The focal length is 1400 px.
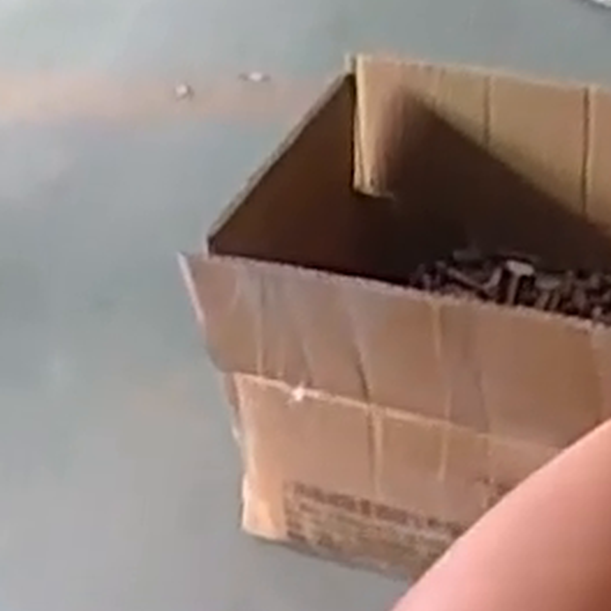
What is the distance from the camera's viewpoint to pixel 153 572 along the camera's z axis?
1.080 m

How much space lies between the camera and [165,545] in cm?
108.7

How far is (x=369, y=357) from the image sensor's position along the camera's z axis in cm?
84.7

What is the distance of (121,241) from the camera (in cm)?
143.6

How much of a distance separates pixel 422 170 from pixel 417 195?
0.020 meters

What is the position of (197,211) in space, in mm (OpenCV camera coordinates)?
(-110, -95, 1461)

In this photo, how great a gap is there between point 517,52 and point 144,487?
0.790 m

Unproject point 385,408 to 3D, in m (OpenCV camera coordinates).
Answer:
(0.050, 0.064, 0.872)

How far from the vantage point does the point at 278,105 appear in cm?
158.6

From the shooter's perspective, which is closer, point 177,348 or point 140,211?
point 177,348

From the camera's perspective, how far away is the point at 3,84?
5.273 ft

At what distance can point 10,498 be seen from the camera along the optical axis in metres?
1.106

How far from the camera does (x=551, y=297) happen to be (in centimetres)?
101.3

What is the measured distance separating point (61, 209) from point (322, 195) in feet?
1.531

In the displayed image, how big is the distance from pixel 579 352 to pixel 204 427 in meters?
0.431

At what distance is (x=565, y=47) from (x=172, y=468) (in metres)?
0.771

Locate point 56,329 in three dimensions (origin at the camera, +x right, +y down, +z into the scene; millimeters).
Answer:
(-218, 22, 1244)

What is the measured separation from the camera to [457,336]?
795mm

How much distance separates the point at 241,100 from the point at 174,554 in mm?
664
